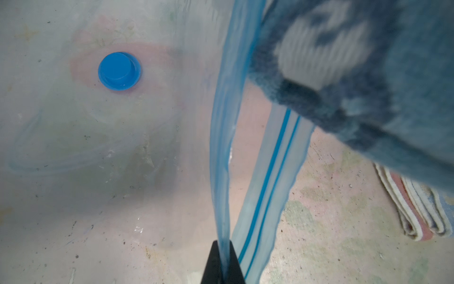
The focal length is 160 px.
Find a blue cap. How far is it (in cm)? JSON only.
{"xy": [119, 70], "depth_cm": 20.2}
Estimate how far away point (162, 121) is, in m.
0.208
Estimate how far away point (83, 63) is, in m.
0.211
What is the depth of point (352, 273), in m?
0.202
